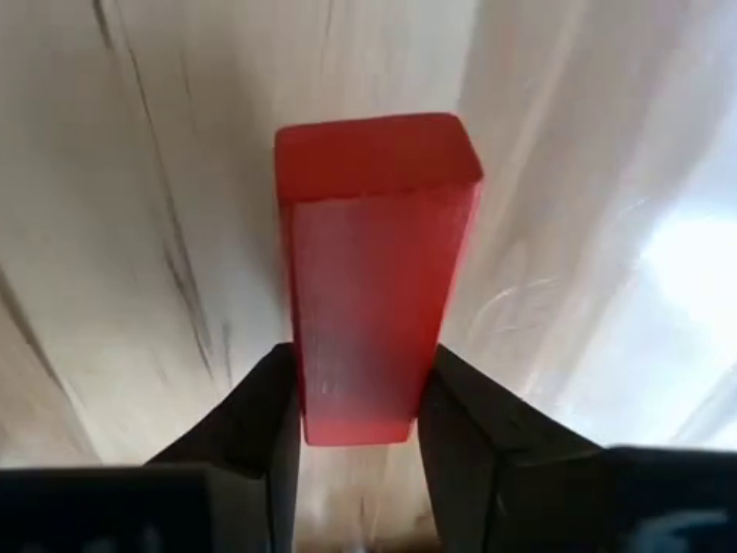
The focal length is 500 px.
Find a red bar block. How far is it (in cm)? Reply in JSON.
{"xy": [380, 175], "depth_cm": 6.0}
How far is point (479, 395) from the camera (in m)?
0.078
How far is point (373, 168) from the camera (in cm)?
6.1
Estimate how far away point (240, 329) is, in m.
0.124
